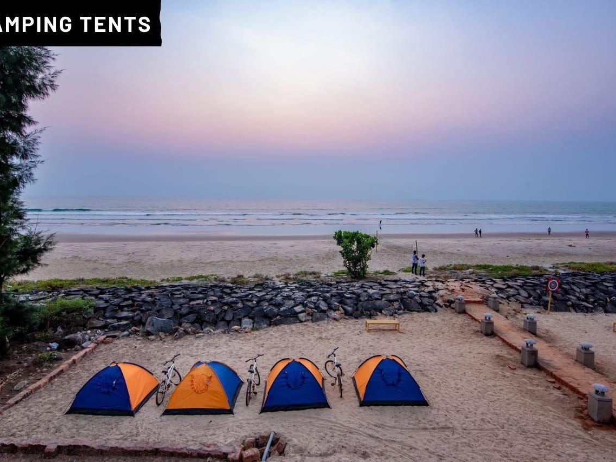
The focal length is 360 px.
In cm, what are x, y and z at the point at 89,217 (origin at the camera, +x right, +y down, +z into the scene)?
(-3970, -247, 6471)

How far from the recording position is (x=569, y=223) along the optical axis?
65.0 m

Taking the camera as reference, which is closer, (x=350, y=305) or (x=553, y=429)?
(x=553, y=429)

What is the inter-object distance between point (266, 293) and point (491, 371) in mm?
9012

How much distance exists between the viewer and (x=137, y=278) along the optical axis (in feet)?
69.7

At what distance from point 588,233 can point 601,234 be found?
7.00 meters

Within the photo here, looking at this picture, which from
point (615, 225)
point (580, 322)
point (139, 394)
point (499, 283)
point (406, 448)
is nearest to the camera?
point (406, 448)

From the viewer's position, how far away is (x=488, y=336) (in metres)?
12.1

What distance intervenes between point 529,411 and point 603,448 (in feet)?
4.38

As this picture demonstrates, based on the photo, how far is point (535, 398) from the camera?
27.1ft

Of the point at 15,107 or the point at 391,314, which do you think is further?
the point at 391,314

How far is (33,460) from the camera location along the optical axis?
632 centimetres

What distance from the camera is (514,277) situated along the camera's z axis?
61.5ft

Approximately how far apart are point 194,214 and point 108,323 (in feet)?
214

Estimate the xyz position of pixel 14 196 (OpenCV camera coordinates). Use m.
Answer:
(-7.50, -0.87, 9.11)

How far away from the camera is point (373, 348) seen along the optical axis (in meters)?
11.3

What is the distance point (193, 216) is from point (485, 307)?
211 ft

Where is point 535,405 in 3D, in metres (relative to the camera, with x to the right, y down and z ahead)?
(5.12, 3.93, 8.02)

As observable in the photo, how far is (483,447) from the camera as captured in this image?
263 inches

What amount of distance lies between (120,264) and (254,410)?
70.5 ft

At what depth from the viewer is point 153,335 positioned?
39.9 feet

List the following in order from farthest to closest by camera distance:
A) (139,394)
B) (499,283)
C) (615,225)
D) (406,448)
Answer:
(615,225) → (499,283) → (139,394) → (406,448)

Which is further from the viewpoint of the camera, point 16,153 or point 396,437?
point 16,153
